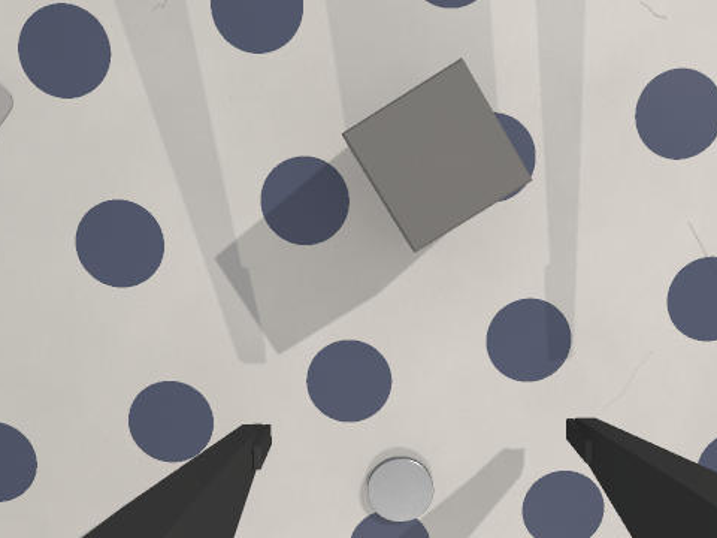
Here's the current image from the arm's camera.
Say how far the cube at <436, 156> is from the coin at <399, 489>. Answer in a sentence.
A string stretched from the cube at <436, 156> to the coin at <399, 489> would measure 9.2 centimetres.
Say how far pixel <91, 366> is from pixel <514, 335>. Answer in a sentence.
A string stretched from pixel <91, 366> to pixel <514, 335> would measure 11.4 centimetres.
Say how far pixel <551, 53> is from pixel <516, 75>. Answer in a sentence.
A string stretched from pixel <551, 53> to pixel <516, 75> would measure 1.1 centimetres.
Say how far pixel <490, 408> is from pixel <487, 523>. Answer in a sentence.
A string stretched from pixel <490, 408> to pixel <487, 523> would measure 3.3 centimetres.
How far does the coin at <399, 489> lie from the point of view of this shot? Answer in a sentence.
Along the camera's viewing axis, the coin at <399, 489> is 15.8 centimetres out.
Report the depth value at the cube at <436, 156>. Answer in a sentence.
From where the picture was taken, the cube at <436, 156> is about 12.0 centimetres away.
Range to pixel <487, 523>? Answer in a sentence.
The picture puts pixel <487, 523> at a depth of 16.1 centimetres.
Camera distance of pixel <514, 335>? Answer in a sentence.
Pixel <514, 335> is at a depth of 15.4 centimetres.
